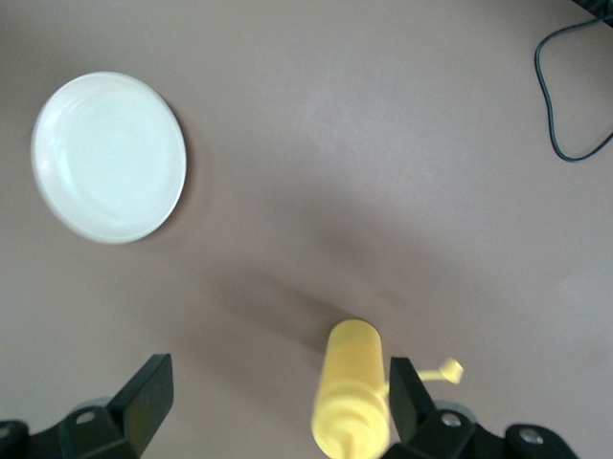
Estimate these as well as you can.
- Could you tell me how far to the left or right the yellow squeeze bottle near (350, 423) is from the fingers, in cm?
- right: 4.4 cm
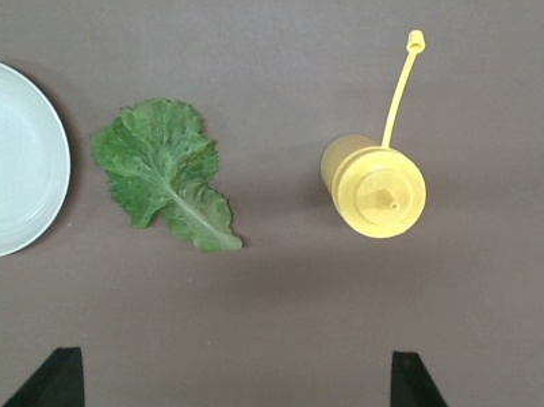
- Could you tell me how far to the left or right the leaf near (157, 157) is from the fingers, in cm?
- left: 10.1 cm
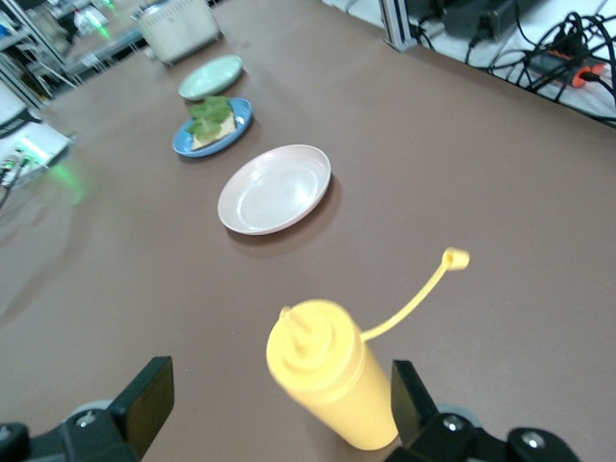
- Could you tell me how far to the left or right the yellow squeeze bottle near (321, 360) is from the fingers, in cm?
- right: 1.8 cm
